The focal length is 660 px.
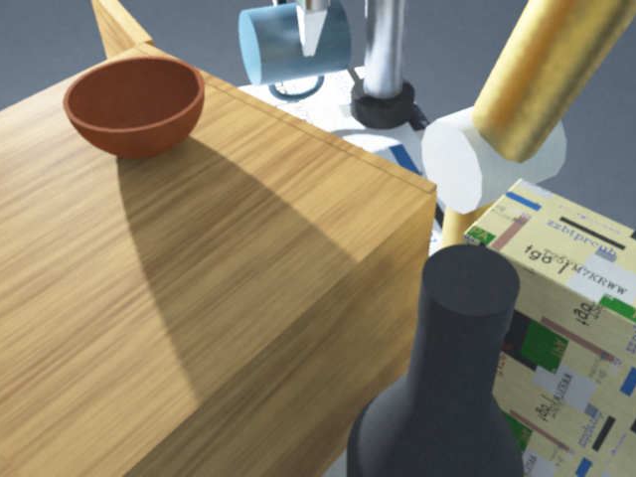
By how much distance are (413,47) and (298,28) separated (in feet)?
5.433

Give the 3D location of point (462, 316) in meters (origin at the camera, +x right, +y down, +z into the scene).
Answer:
(0.043, 0.023, 0.194)

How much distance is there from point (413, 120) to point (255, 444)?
51.6 cm

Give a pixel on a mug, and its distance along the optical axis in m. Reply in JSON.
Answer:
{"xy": [284, 50], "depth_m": 0.676}

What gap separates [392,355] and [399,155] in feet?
1.059

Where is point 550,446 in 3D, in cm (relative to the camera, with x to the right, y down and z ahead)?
(13.4, 12.0, 37.9)

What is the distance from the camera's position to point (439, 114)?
1.946 meters

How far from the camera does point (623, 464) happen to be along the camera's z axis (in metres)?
0.344

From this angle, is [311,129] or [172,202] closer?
[172,202]

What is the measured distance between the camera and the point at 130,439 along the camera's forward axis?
285 mm

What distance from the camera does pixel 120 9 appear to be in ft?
1.912

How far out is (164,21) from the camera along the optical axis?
2417 millimetres

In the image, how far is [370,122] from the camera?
766 millimetres

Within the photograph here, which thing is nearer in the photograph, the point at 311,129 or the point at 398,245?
the point at 398,245

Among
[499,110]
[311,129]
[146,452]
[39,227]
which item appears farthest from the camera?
[311,129]

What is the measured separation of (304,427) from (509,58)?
25.4 cm

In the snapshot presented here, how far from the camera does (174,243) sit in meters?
0.370

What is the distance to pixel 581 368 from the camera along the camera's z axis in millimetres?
325

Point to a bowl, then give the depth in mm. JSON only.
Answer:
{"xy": [136, 104], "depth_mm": 455}
